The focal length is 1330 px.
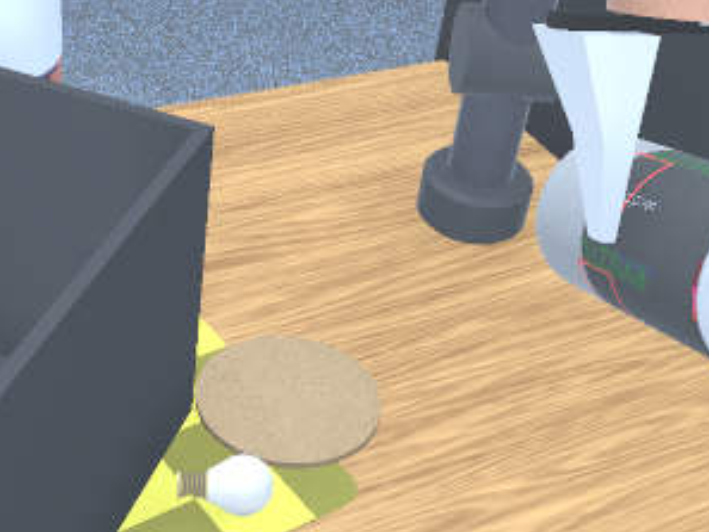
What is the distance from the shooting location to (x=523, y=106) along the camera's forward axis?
79.9cm

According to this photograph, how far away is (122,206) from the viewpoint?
2.017ft

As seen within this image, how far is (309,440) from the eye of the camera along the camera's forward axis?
67.2 cm

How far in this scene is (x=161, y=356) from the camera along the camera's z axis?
1.974 ft

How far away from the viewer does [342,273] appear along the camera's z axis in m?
0.796

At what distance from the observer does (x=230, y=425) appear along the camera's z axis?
2.206 feet

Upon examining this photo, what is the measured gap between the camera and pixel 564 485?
677 millimetres

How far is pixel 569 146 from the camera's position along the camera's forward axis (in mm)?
922

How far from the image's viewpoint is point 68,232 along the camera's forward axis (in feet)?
2.078

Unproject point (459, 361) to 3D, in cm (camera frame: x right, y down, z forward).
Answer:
(5.9, 5.4, 74.5)
